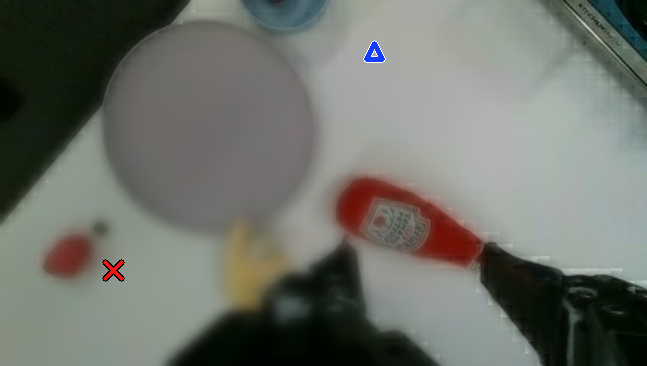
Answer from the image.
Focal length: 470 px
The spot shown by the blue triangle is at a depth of 576 mm.
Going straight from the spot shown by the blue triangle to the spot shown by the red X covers 412 mm.
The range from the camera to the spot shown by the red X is 566 mm.
